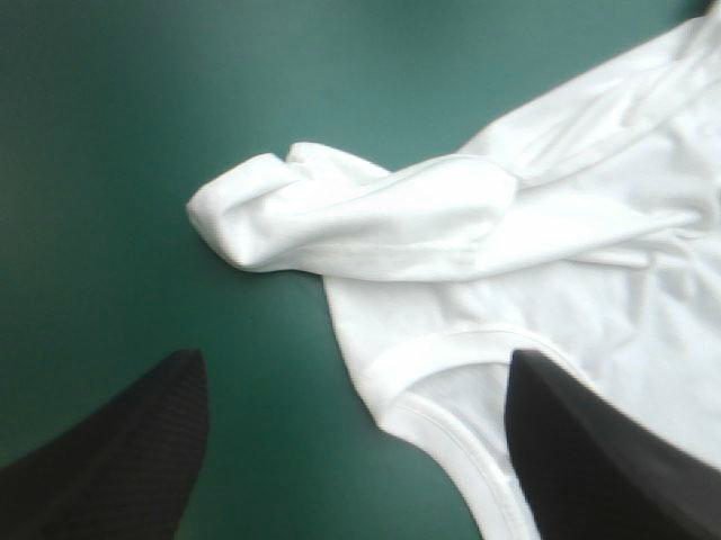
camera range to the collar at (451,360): 33.0cm.
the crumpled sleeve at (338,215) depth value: 31.7cm.
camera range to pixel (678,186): 36.2cm.
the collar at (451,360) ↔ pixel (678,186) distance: 18.7cm.
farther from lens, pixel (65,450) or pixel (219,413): Pixel (219,413).
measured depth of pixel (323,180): 34.2cm.
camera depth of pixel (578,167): 36.0cm.
